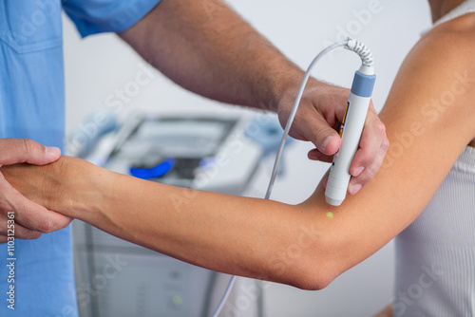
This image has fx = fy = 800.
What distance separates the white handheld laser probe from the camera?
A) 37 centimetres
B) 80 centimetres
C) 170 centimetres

B

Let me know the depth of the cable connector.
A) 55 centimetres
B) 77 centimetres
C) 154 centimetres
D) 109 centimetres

B

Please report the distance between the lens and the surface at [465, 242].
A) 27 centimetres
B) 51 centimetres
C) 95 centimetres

C

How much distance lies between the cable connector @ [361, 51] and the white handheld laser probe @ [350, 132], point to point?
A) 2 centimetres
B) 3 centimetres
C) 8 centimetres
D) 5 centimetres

C

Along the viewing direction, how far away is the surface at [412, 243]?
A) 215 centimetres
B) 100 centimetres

B

